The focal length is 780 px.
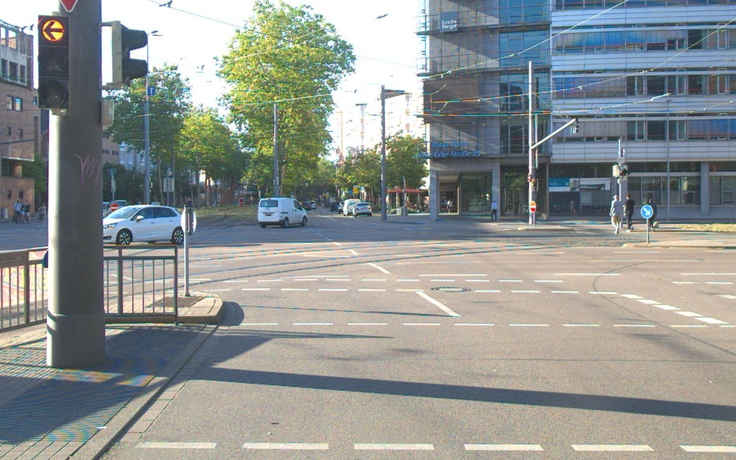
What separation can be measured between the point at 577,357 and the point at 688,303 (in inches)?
214

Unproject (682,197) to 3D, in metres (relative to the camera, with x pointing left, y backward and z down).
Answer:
(-26.19, -65.40, -2.55)

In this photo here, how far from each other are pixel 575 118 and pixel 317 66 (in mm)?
21517

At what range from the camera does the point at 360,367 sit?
759cm

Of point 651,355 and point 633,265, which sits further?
point 633,265

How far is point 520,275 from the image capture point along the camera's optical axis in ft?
55.3

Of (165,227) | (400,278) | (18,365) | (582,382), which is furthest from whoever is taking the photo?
(165,227)

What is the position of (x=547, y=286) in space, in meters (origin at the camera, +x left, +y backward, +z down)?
(-3.35, -14.70, 1.01)

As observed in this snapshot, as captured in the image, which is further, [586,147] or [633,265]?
[586,147]

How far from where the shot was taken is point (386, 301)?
1250 centimetres

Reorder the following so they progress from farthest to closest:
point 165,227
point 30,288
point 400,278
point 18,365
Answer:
point 165,227 → point 400,278 → point 30,288 → point 18,365

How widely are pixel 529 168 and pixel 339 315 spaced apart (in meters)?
49.6

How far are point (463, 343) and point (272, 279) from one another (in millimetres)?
8099

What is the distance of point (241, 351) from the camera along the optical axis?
8.25 meters

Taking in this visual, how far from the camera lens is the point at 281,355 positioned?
26.4ft

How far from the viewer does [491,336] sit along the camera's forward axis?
30.2 ft

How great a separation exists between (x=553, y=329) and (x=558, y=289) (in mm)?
4616

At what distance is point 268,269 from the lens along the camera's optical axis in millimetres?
18610

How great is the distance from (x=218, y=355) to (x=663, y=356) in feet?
15.0

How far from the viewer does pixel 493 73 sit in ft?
205

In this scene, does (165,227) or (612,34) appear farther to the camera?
(612,34)

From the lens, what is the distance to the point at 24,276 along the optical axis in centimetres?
899

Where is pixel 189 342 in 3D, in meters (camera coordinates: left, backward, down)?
(1.97, -8.64, 1.18)
